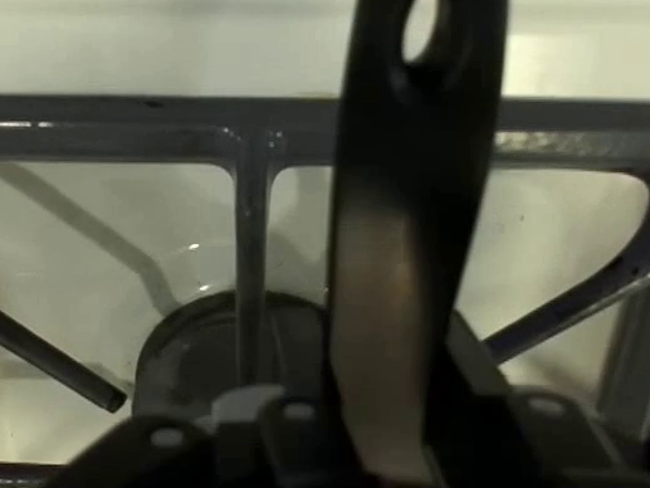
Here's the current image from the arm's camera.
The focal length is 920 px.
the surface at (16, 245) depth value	11 in
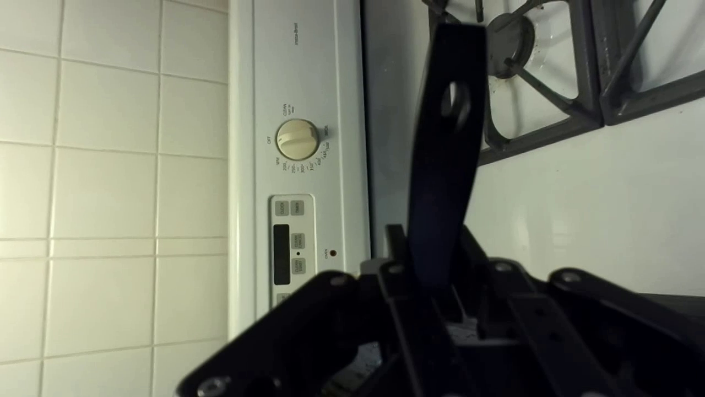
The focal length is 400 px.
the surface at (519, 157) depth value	18 in
